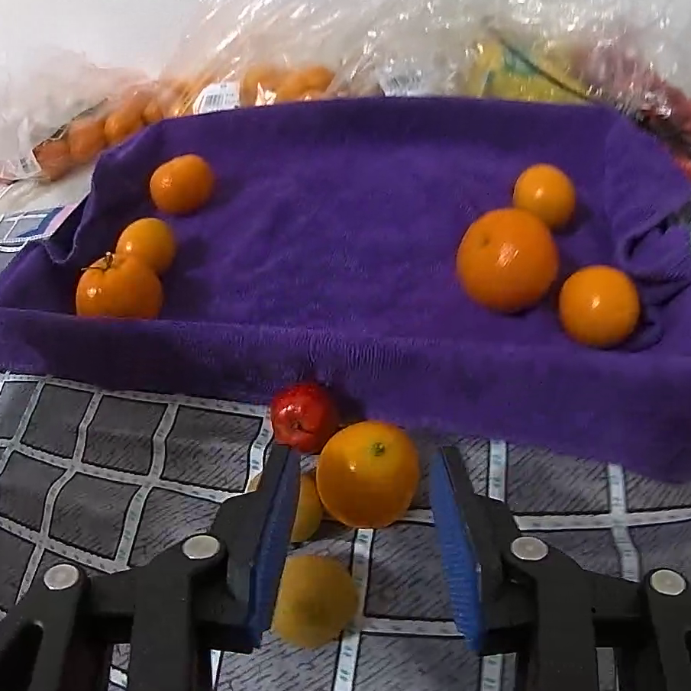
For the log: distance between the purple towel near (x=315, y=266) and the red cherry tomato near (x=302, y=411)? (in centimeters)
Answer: about 9.3 centimeters
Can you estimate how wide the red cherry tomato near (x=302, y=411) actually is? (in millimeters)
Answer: about 23 millimeters
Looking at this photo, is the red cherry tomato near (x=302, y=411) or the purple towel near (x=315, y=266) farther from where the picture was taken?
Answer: the purple towel
